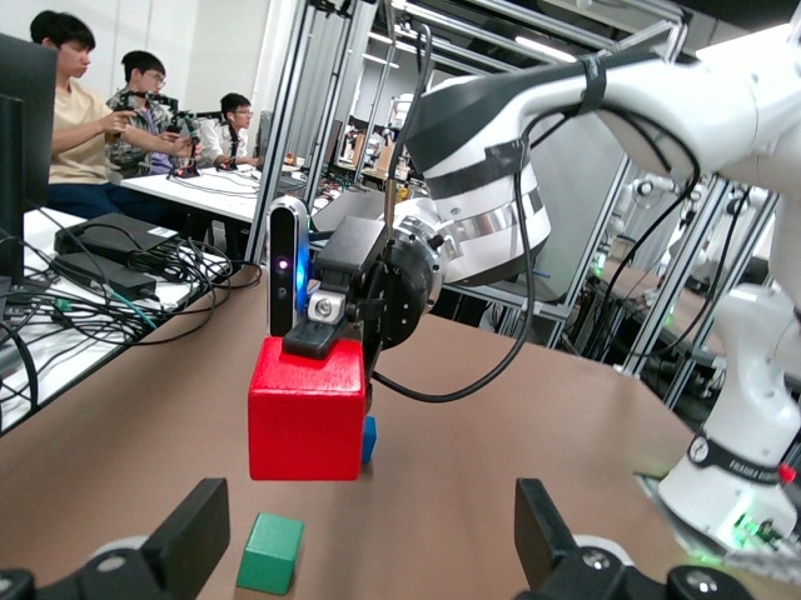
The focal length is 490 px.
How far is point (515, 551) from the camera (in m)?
0.640
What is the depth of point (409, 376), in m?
1.056
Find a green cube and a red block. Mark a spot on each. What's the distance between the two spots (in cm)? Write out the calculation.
Green cube: at (273, 543), depth: about 48.1 cm
Red block: at (307, 403), depth: about 30.5 cm
Gap in the image plane: about 18.9 cm
Depth gap = 48.1 - 30.5 = 17.6 cm
Straight-line distance = sqrt(gap in the image plane^2 + depth gap^2) = sqrt(18.9^2 + 17.6^2) = 25.8 cm
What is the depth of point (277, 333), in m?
0.395
